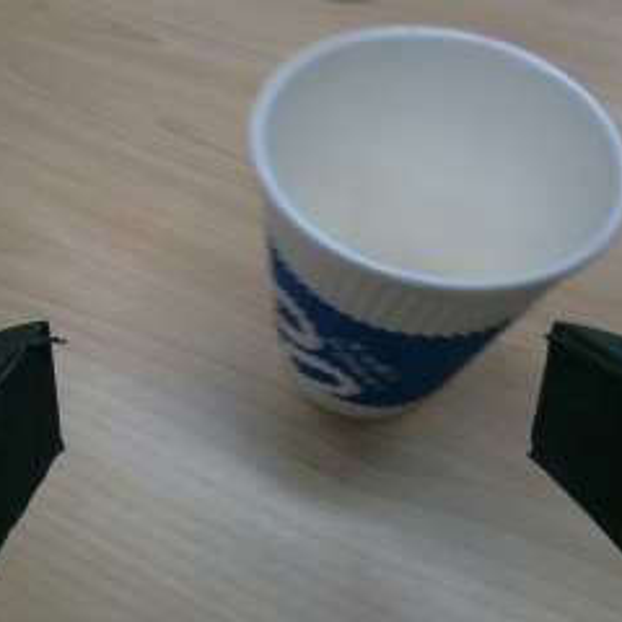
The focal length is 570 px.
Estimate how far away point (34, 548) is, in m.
0.161
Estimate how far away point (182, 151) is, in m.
0.249
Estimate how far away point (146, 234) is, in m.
0.223
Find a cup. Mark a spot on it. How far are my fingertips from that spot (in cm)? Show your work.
Where the fingertips would meet: at (289, 343), depth ≈ 11.2 cm
Cup: at (441, 164), depth ≈ 15.6 cm
Ahead = object depth − fingertip depth = 15.6 − 11.2 = 4.4 cm
Right of the fingertips ≈ 4.6 cm
Down from the fingertips ≈ -4.7 cm
Distance = √(ahead² + right² + down²) = √(4.4² + 4.6² + (-4.7)²) = 7.9 cm
